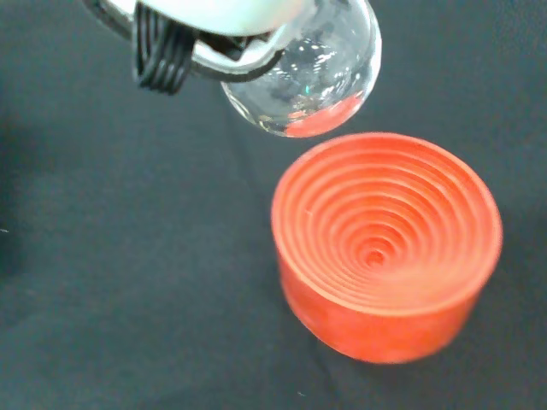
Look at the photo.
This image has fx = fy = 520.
Question: Find the depth of the spot at 201,222.
Answer: approximately 11.6in

Question: How far from the camera would you say the spot at 521,67 is?
Answer: approximately 14.2in

Question: Figure out whether the spot at 25,79 or the spot at 368,142 is nearer the camera.
Answer: the spot at 368,142

Question: Give the depth of the spot at 446,236 relative to the camera.
Answer: approximately 9.4in

